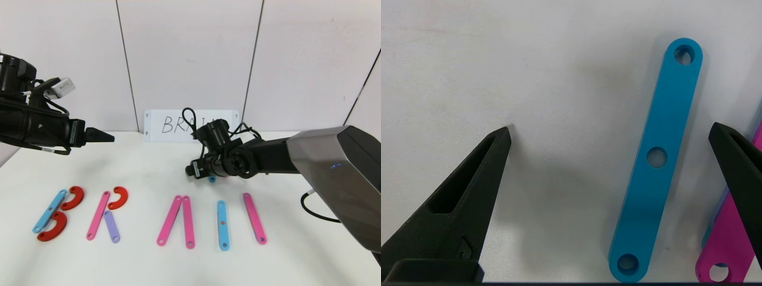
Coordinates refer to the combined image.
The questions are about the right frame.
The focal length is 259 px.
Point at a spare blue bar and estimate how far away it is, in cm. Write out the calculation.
Location: (659, 159)
Opposite edges: (636, 155), (674, 165)
Size in pixels = √((674 − 636)² + (165 − 155)²) = 39 px
Real size ≈ 1.8 cm
Depth = focal length × real size / size in pixels = 259 × 1.8 / 39 = 12.0 cm
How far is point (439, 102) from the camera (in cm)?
13.1
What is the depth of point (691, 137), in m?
0.127
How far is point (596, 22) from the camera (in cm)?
13.2
